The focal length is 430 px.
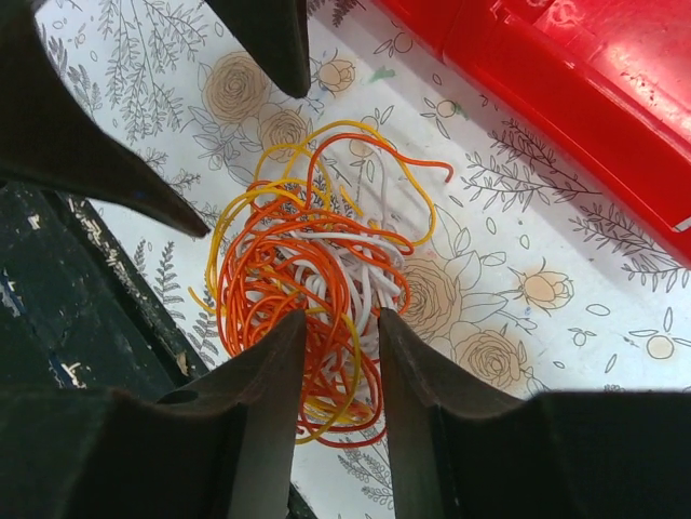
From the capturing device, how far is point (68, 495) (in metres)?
0.029

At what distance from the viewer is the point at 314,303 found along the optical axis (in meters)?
0.161

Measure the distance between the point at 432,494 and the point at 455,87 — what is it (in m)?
0.176

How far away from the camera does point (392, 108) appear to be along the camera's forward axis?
0.200m

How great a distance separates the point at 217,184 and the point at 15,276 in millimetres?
166

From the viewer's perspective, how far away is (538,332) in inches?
7.02

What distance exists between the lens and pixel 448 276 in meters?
0.190

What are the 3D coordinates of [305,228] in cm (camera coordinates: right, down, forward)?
(-1.7, -1.4, 17.2)

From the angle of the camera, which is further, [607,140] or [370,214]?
[370,214]

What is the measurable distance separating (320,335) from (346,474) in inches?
3.40

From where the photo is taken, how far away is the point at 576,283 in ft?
0.572

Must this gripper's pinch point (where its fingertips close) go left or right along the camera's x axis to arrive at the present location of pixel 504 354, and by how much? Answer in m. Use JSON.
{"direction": "right", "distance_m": 0.070}

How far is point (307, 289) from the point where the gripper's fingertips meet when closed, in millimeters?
23

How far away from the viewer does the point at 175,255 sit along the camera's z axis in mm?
236

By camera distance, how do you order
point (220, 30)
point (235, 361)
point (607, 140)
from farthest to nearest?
point (220, 30) > point (607, 140) > point (235, 361)

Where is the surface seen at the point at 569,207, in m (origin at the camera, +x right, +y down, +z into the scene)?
(0.093, -0.024, 0.176)

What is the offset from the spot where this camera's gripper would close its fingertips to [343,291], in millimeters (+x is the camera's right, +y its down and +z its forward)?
(1, -9, 9)

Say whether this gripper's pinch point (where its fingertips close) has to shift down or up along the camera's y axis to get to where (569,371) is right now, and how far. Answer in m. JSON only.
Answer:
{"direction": "down", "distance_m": 0.025}

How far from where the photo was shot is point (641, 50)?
0.551 ft

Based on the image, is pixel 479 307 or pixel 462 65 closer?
pixel 462 65

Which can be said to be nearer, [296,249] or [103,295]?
[296,249]

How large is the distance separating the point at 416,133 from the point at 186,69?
138 millimetres

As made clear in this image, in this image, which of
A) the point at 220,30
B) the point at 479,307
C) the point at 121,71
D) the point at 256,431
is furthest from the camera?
the point at 121,71

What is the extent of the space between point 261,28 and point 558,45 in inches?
4.09

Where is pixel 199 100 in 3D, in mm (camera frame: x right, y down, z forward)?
(-81, -91, 234)

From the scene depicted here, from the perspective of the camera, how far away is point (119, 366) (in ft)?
0.828

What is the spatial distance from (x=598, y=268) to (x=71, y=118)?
0.603ft
